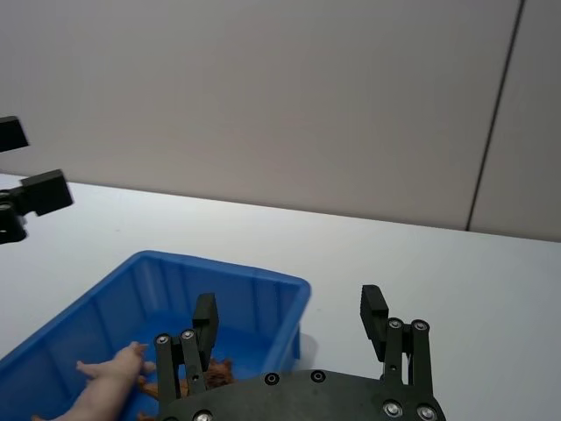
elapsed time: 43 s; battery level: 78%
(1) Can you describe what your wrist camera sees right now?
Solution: My dark gripper fingers are open at the bottom of the view, above a white surface with a plain pale wall behind it. On the left is an open container with a pink, animal-like figure and some orange-brown items inside. Part of another dark mechanical device shows at the left edge.
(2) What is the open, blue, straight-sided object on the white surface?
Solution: A plastic bin
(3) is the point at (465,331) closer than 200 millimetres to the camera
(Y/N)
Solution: N
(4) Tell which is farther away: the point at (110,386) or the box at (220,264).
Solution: The box, I'd say.
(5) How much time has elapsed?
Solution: 43 seconds
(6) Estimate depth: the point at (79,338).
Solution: 274 millimetres.
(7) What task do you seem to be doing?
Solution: Probably moving toys into or out of a bin
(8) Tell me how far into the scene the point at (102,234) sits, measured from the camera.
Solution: It's 518 millimetres away.
